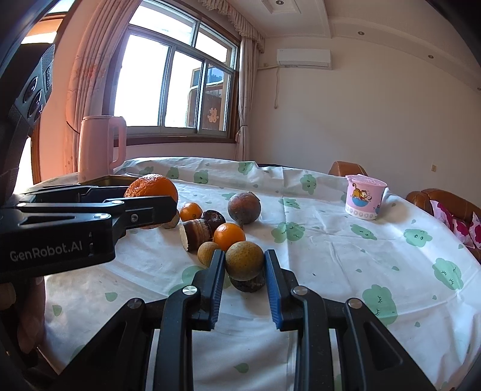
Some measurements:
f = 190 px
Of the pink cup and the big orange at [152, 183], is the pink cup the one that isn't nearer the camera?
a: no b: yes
b

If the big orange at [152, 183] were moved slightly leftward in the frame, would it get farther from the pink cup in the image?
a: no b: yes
b

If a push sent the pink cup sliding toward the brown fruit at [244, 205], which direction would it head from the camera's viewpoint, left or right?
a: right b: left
b

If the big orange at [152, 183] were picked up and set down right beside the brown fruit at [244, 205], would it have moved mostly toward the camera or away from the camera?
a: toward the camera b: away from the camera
b

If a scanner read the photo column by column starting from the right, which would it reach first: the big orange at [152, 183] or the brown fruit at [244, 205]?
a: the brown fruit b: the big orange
a

